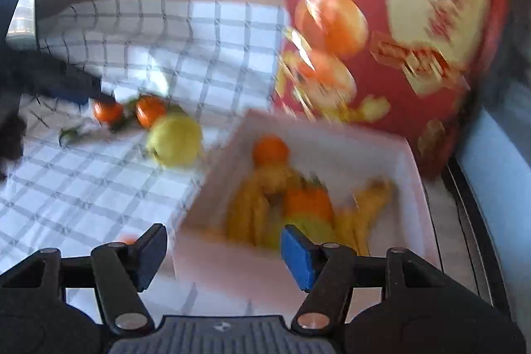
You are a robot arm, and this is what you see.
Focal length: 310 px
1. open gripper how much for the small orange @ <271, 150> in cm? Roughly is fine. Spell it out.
four centimetres
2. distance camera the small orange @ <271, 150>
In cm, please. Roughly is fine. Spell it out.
thirty-three centimetres
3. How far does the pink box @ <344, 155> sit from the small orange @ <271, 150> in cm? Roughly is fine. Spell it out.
nine centimetres
